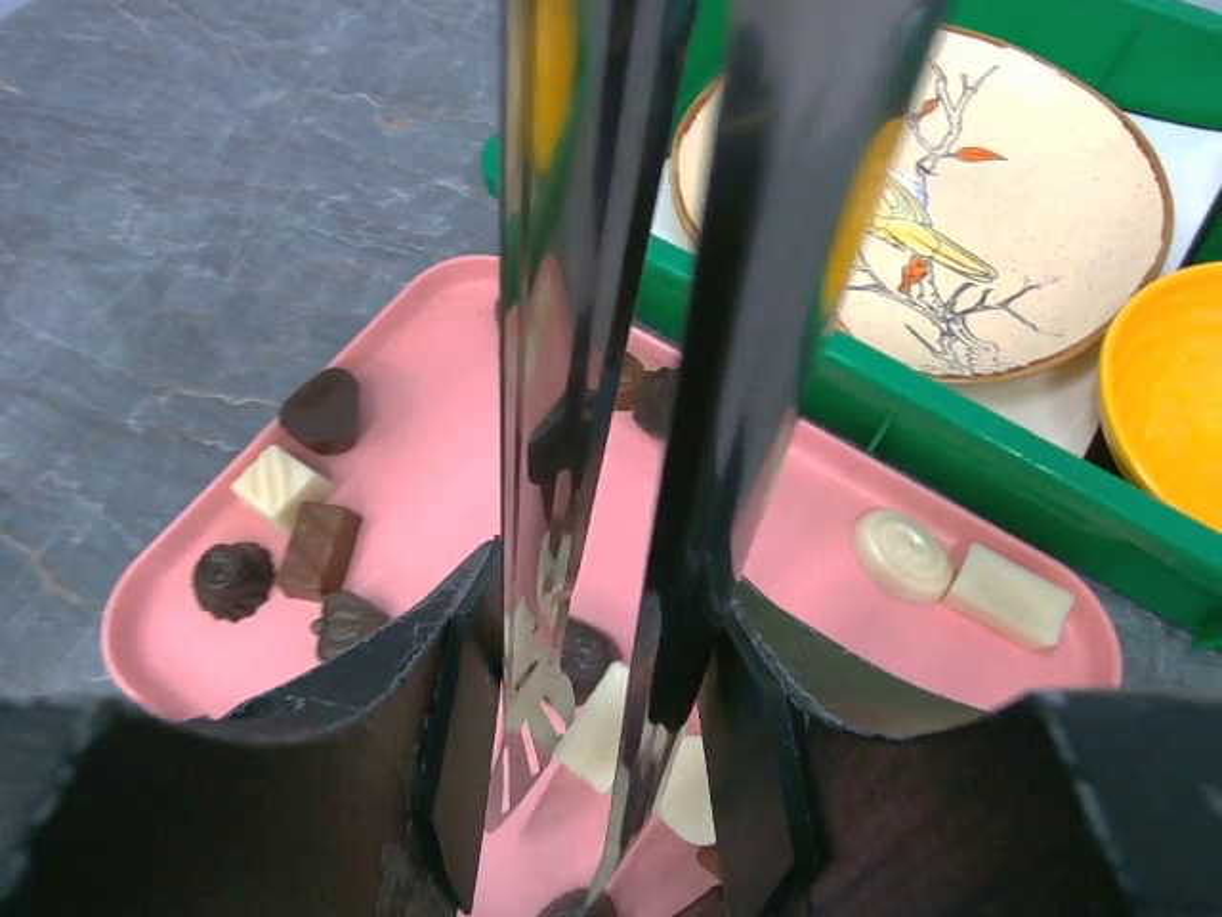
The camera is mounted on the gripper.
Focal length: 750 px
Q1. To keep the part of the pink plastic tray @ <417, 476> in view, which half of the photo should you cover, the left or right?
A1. right

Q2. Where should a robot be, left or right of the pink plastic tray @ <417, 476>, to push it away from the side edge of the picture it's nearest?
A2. left

